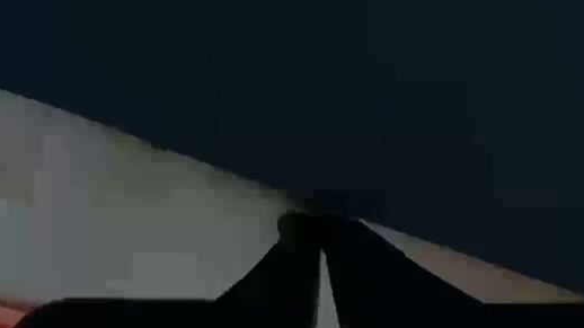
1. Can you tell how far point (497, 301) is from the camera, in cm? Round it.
It's about 14 centimeters away.
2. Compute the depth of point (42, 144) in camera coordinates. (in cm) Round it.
Roughly 9 centimeters from the viewpoint.
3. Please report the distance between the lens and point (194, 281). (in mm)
Roughly 113 millimeters.
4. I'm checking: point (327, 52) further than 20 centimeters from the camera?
No.
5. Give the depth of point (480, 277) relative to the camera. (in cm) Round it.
Roughly 13 centimeters from the viewpoint.
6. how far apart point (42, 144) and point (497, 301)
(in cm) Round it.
I get 16 centimeters.
